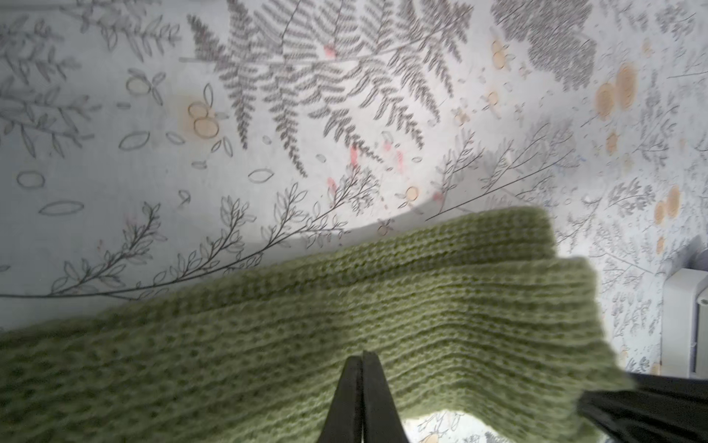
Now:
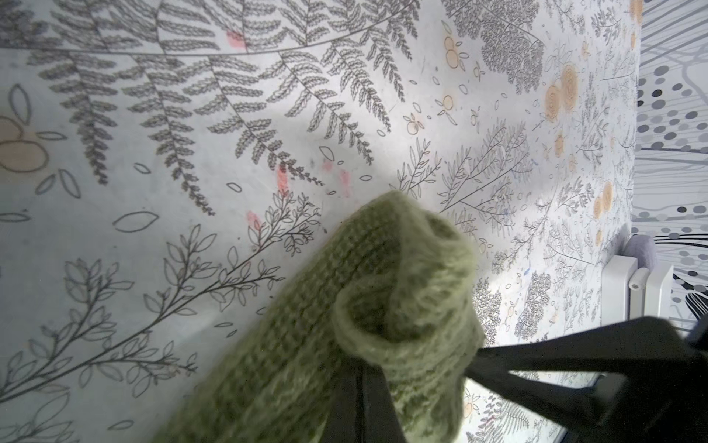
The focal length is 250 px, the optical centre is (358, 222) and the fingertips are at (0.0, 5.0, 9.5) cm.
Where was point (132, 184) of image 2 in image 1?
[261, 150]
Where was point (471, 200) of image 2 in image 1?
[512, 188]
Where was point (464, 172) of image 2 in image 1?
[506, 162]
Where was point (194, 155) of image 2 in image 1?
[297, 133]
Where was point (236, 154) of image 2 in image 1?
[324, 134]
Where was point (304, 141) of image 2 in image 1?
[371, 127]
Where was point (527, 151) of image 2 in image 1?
[573, 147]
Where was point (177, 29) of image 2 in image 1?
[293, 45]
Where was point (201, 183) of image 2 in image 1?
[300, 153]
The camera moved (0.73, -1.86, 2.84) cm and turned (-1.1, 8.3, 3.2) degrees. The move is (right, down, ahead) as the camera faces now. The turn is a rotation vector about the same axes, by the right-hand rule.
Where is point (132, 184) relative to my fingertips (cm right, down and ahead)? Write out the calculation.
In image 1: (261, 150)
Lens distortion: small
With the camera's turn undone = (261, 150) rotated by (1.1, -8.3, -3.2) degrees = (211, 146)
Disparity in x = 211 - 132 = 79 px
Pixels from centre = 211 - 358 = -147 px
Depth = (focal length * move right - pixels from centre * move ahead) / disparity = (250 * 0.73 - (-147) * 2.84) / 79 = (182.5 - (-417.48)) / 79 = 599.98 / 79 = 7.6 cm
Right of the camera = (x - centre x) * depth / focal length = (132 - 358) * 7.6 / 250 = -6.9 cm
Down from the camera = (y - centre y) * depth / focal length = (184 - 222) * 7.6 / 250 = -1.2 cm
Offset = (right, down, depth) - fingertips = (-6.9, -1.2, 7.6) - (0.0, 5.0, 9.5) = (-6.9, -6.2, -1.9) cm
Between the fingers? no
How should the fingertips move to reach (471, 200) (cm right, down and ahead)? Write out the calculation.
In image 1: (512, 188)
Lens distortion: small
With the camera's turn undone = (512, 188) rotated by (1.1, -8.3, -3.2) degrees = (464, 179)
Disparity in y = 179 - 200 = -21 px
Pixels from centre = 179 - 222 = -43 px
Depth = (focal length * move down - pixels from centre * move ahead) / disparity = (250 * (-1.86) - (-43) * 2.84) / (-21) = (-465 - (-122.12)) / (-21) = -342.88 / (-21) = 16.3 cm
Right of the camera = (x - centre x) * depth / focal length = (471 - 358) * 16.3 / 250 = 7.4 cm
Down from the camera = (y - centre y) * depth / focal length = (200 - 222) * 16.3 / 250 = -1.4 cm
Offset = (right, down, depth) - fingertips = (7.4, -1.4, 16.3) - (0.0, 5.0, 9.5) = (7.4, -6.4, 6.8) cm
Between the fingers? no
